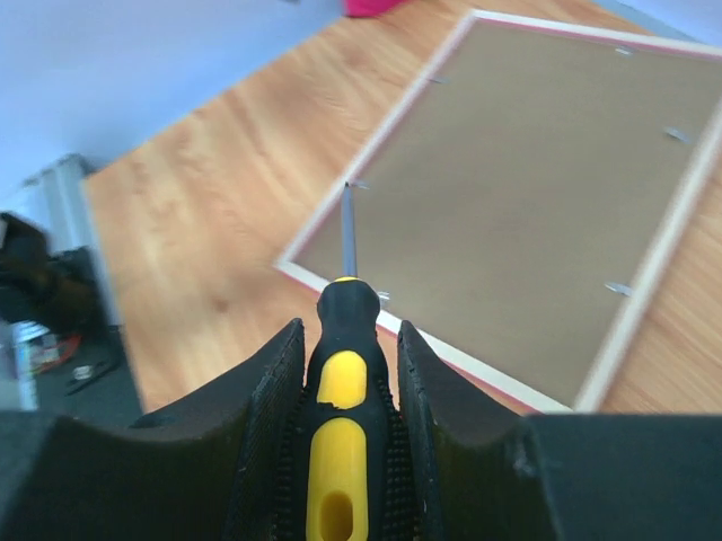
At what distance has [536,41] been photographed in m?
0.596

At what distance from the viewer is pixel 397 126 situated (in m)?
0.594

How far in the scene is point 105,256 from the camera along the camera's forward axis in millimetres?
631

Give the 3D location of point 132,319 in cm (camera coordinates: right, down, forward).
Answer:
(-26.4, 5.7, 56.6)

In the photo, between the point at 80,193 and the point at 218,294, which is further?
the point at 80,193

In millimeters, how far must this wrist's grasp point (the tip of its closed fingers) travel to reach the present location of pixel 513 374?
298

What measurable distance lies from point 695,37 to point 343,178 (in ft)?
1.431

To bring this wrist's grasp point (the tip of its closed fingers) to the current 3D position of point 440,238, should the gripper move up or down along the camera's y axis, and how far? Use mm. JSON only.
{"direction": "up", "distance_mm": 52}

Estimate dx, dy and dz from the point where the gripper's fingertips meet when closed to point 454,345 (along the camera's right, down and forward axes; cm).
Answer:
(8.7, 4.9, 28.8)

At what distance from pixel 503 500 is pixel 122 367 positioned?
1.868 ft

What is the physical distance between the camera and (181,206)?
635 millimetres

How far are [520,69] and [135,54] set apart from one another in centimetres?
54.0

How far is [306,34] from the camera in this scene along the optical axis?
0.791 metres

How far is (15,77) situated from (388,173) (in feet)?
1.730

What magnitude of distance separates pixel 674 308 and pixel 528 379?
138mm

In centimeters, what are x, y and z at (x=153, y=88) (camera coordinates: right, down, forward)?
(-32.0, -28.2, 75.2)

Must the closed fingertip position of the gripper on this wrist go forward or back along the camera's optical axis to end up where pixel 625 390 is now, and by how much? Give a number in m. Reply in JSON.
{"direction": "forward", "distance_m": 0.234}

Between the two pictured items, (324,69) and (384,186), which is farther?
(324,69)

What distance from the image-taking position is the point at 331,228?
0.545 meters

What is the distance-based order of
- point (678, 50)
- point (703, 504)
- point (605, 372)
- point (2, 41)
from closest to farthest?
point (703, 504)
point (605, 372)
point (678, 50)
point (2, 41)

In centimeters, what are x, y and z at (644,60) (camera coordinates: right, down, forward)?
(32.1, -23.8, 53.5)

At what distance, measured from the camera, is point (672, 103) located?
49.7cm

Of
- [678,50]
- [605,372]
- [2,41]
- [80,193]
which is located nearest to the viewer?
[605,372]

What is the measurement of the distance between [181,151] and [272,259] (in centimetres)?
26.3

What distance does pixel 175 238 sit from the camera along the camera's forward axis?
23.96 inches

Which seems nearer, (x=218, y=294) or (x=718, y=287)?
(x=718, y=287)

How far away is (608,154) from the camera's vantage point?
0.488m
